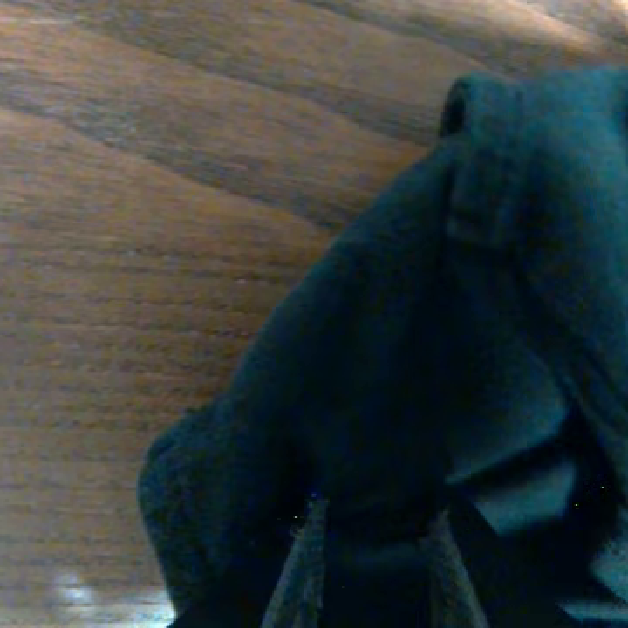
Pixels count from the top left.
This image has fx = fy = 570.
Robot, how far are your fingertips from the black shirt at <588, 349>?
approx. 4.9 cm
